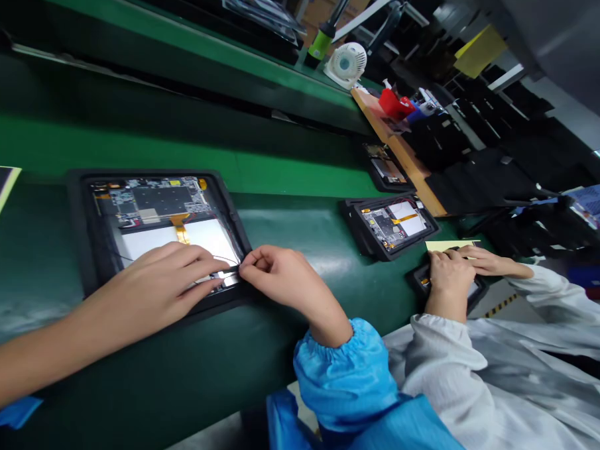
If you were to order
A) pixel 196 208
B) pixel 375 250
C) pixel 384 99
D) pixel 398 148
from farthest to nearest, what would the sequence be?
1. pixel 384 99
2. pixel 398 148
3. pixel 375 250
4. pixel 196 208

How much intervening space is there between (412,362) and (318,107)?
3.385 ft

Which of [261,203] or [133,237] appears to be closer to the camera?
[133,237]

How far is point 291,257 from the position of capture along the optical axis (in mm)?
236

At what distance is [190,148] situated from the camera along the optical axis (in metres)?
0.360

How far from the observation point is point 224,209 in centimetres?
29.8

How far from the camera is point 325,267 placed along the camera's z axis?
0.352 m

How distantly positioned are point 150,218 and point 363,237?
1.084 ft

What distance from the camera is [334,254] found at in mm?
374

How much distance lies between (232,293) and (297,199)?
0.234 m

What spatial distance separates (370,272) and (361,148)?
479 millimetres

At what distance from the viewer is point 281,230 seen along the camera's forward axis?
34.6 centimetres

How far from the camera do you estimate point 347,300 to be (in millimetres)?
344

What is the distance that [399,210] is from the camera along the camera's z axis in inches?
17.78

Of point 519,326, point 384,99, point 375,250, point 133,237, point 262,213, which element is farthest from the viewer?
point 384,99

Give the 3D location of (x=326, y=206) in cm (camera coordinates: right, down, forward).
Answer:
(5.4, -5.0, 41.4)

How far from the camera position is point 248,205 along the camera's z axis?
1.123 feet

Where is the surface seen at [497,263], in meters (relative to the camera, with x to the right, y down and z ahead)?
(0.470, 0.122, 0.457)

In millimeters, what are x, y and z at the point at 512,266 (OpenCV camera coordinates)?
(532, 139, 481)

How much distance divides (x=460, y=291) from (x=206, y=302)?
44.0 cm

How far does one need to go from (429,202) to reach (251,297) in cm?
57.7

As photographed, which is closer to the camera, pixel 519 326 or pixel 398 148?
pixel 519 326

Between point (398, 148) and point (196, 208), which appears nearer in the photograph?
point (196, 208)
